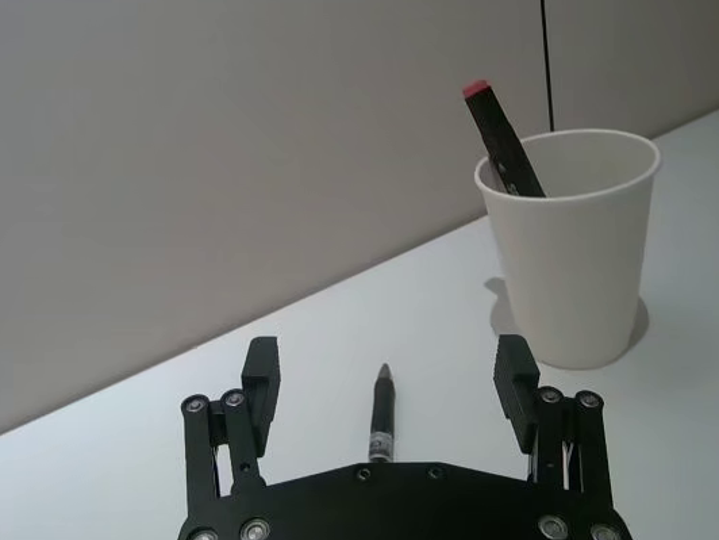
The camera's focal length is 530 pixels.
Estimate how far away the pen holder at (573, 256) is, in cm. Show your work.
Physical size ≈ 7.4 cm
Edge pixels: (492, 233), (643, 258)
Size in the image = sqrt((643 - 492)^2 + (258 - 233)^2) = 153 px
Distance = focal length * physical size / size in the image = 530 * 7.4 / 153 = 25.6 cm
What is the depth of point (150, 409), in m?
0.35
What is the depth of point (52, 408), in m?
0.38
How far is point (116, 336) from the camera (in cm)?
38.3
